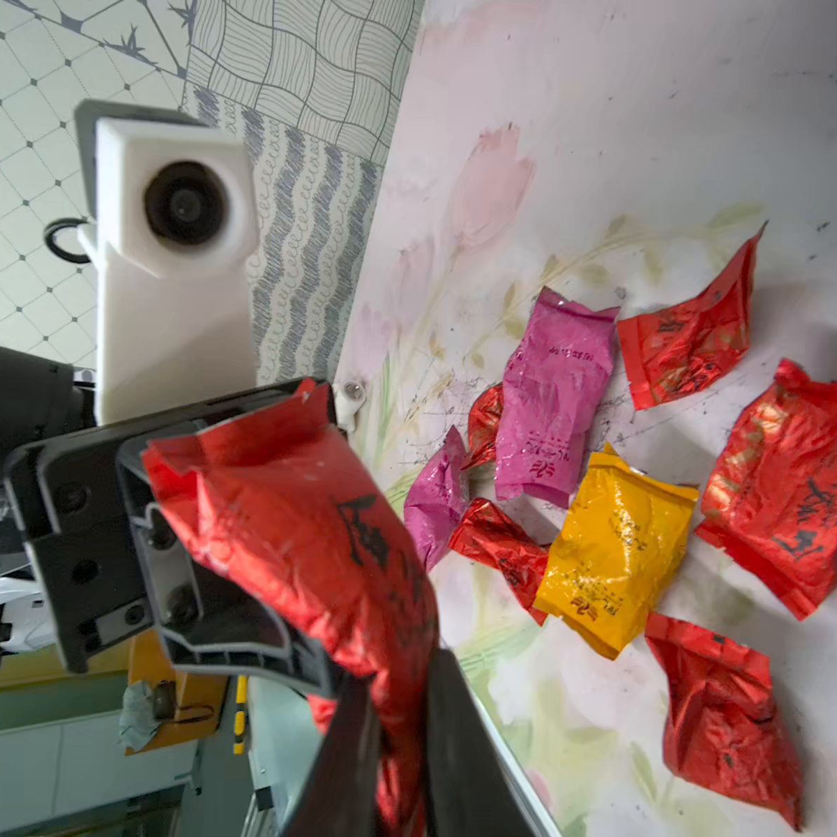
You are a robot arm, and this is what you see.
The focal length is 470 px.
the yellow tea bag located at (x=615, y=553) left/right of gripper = right
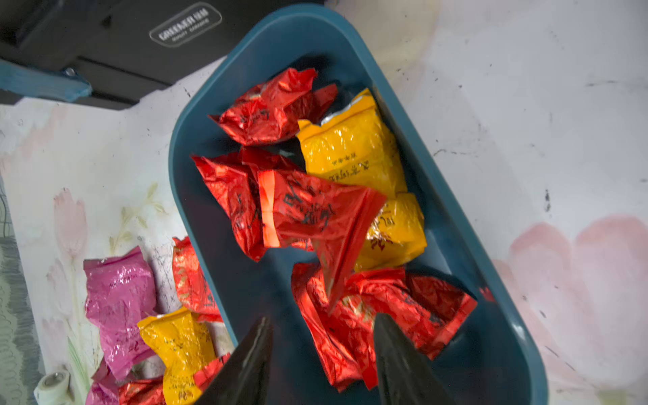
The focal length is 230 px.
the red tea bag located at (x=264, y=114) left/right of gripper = left
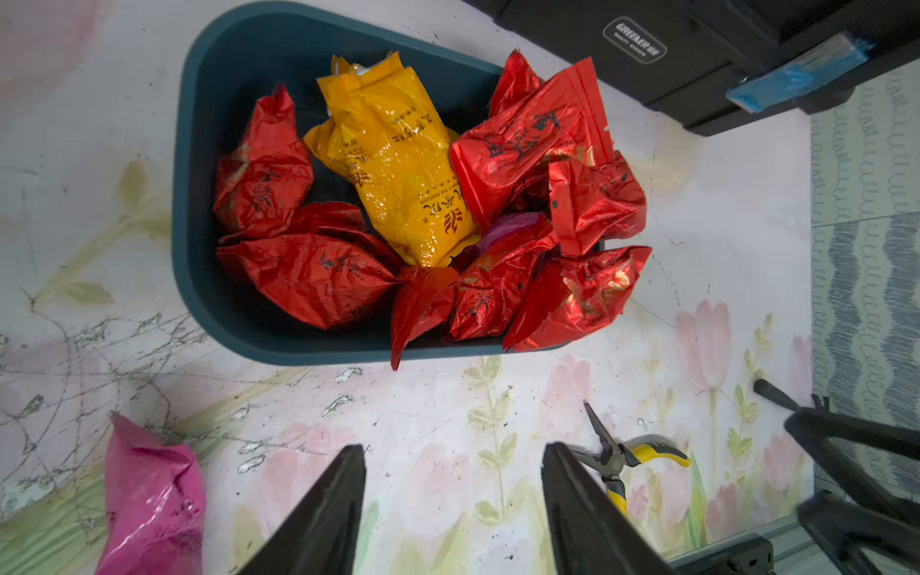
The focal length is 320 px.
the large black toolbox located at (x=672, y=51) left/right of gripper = right
